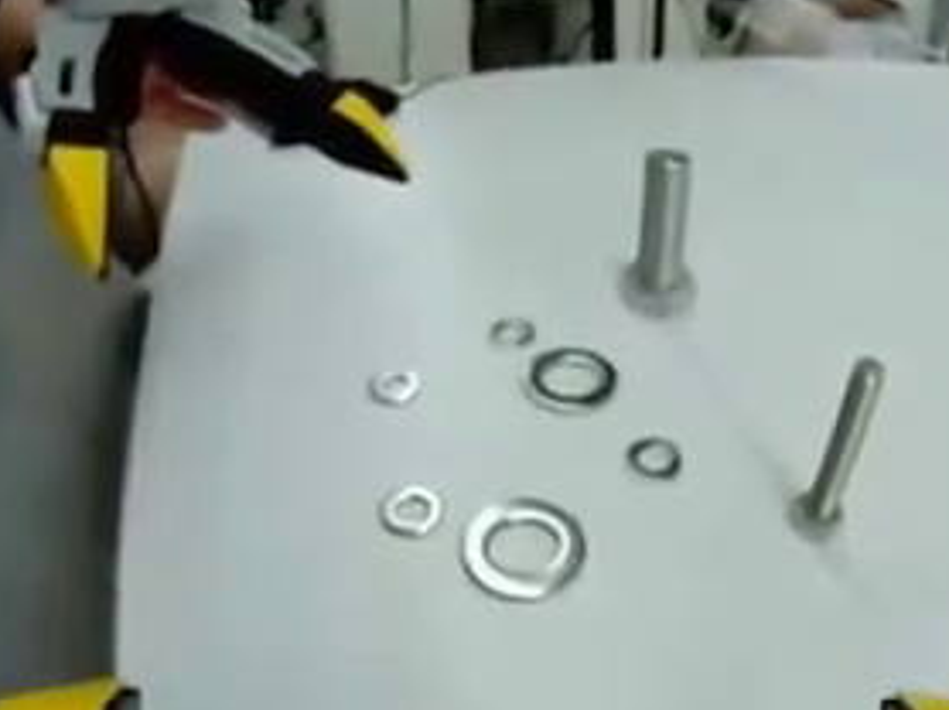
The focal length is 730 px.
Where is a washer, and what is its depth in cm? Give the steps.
Position in the image: (510, 585)
Opposite edges: (462, 551), (585, 551)
Size in pixels = 585 - 462 = 123 px
True size ≈ 3.6 cm
Depth = focal length × true size / size in pixels = 730 × 3.6 / 123 = 21.4 cm
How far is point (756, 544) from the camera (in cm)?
20.3
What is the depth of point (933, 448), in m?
0.227
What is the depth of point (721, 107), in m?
0.529
